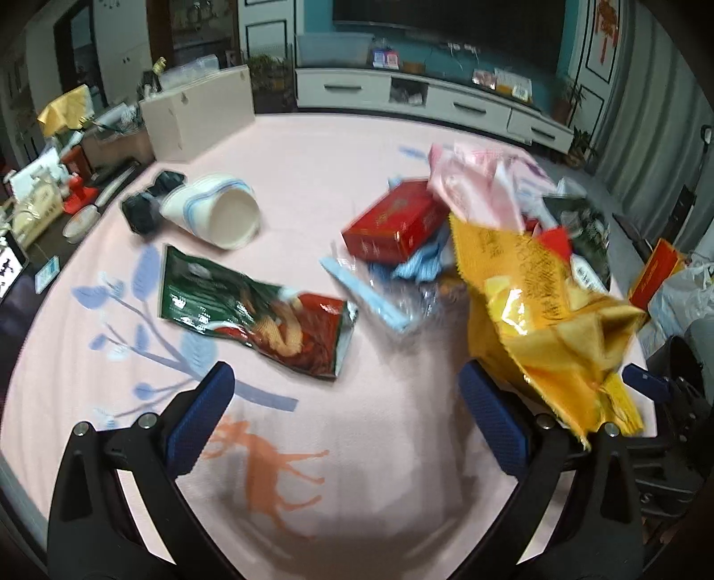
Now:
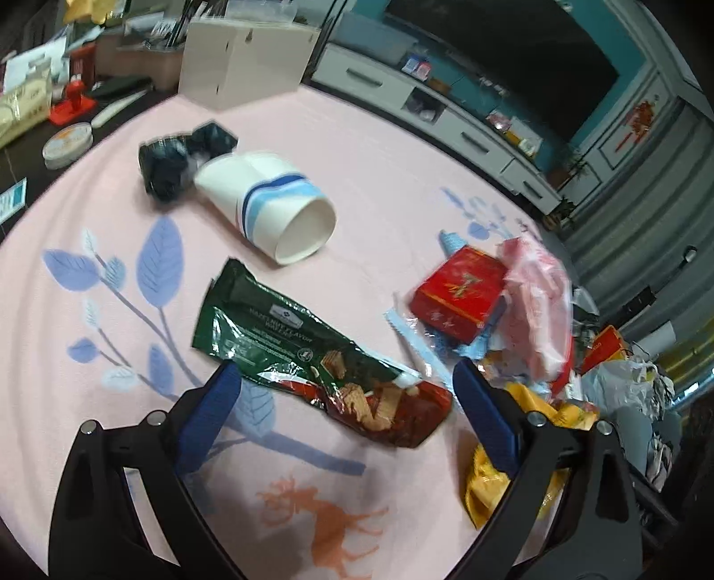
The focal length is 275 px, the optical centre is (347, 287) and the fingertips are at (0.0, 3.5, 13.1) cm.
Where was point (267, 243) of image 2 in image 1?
[207, 235]
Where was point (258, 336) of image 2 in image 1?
[198, 297]
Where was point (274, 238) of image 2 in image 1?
[206, 229]
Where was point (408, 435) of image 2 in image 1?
[321, 359]
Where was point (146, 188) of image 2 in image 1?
[132, 230]
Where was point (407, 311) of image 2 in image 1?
[346, 255]
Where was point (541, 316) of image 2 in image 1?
[466, 203]
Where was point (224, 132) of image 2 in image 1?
[173, 173]
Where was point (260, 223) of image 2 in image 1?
[197, 222]
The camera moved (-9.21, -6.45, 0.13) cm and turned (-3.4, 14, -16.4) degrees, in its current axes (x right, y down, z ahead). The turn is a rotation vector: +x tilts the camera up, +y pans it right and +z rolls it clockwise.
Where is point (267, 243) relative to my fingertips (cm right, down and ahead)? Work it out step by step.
Match in image 1: (207, 235)
Lens distortion: too large to triangulate
Estimated depth ≈ 16.2 cm
Right of the camera = (x - centre x) · depth / focal length = (267 - 347) · 16.2 / 275 = -4.7 cm
Down from the camera = (y - centre y) · depth / focal length = (243 - 287) · 16.2 / 275 = -2.6 cm
From the fingertips = (right, down, depth) - fingertips = (-4.7, -2.6, 16.2) - (0.0, 3.5, 13.1) = (-4.7, -6.1, 3.1) cm
Between the fingers? no
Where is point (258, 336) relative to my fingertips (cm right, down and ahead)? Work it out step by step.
Match in image 1: (198, 297)
Lens distortion: too large to triangulate
Estimated depth ≈ 14.3 cm
Right of the camera ≈ -4.8 cm
Down from the camera ≈ 2.7 cm
From the fingertips = (right, down, depth) - fingertips = (-4.8, 2.7, 14.3) - (0.0, 3.5, 13.1) = (-4.8, -0.8, 1.2) cm
Between the fingers? maybe
